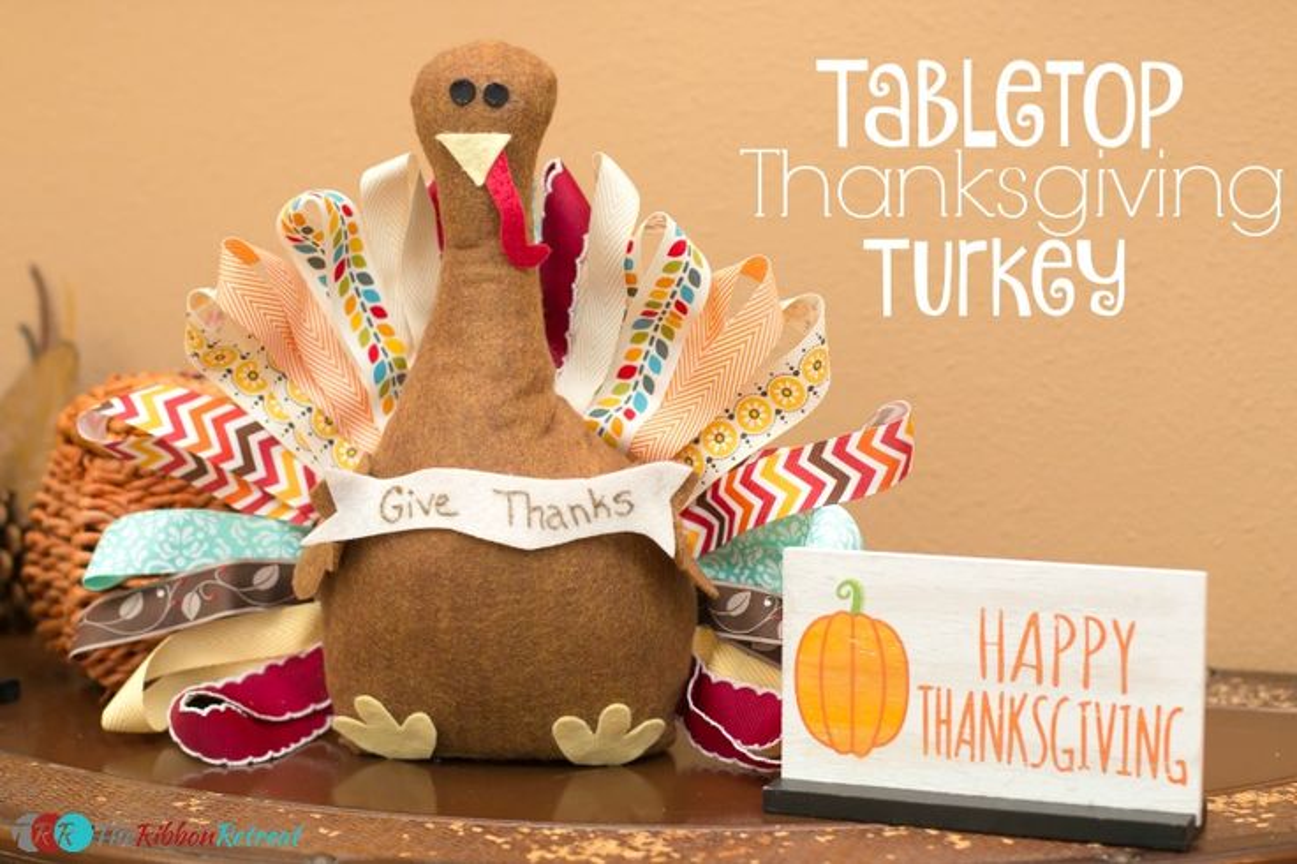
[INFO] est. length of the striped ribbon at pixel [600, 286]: 100 millimeters
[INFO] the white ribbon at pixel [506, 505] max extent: 138 millimeters
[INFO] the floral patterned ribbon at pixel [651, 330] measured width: 25 millimeters
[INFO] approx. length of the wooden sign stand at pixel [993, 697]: 149 millimeters
